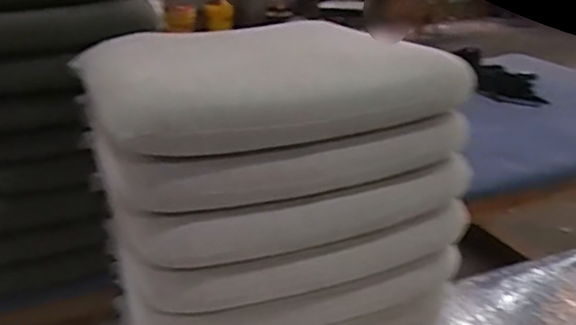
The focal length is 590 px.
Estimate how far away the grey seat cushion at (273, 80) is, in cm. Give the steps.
Edge pixels: (91, 100), (472, 71)
True size ≈ 48.4 cm
Apparent size = √((472 − 91)² + (100 − 71)²) = 382 px
Distance = focal length × true size / apparent size = 590 × 48.4 / 382 = 74.8 cm
